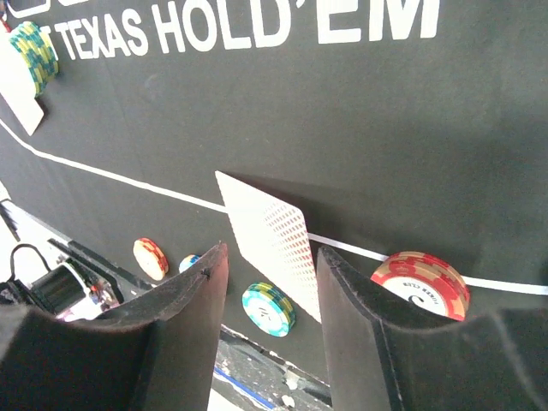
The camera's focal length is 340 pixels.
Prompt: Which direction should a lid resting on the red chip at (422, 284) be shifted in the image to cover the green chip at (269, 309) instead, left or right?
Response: left

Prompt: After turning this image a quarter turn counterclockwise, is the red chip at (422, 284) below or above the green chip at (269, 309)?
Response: above

